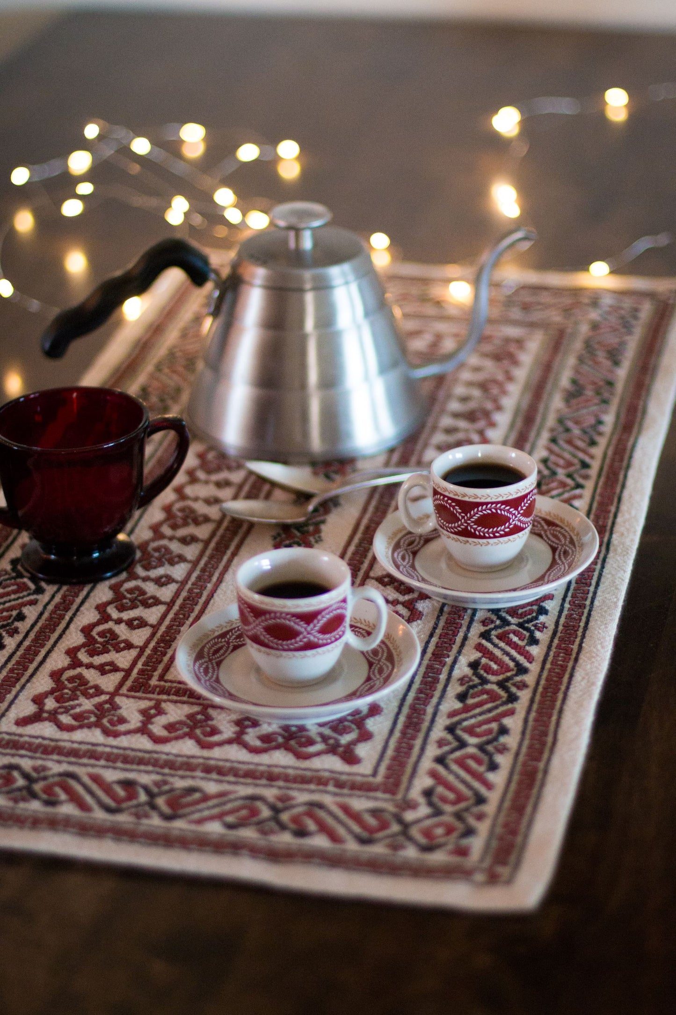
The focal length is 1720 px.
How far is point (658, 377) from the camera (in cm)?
120.6
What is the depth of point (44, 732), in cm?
87.0
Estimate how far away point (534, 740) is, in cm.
85.2
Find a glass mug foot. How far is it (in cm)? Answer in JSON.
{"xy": [78, 561], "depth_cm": 98.8}
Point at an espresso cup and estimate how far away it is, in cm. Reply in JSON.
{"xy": [301, 612], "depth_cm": 83.4}
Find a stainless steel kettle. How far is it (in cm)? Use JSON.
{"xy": [294, 339], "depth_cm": 107.8}
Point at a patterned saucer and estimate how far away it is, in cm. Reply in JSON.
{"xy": [266, 698], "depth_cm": 86.1}
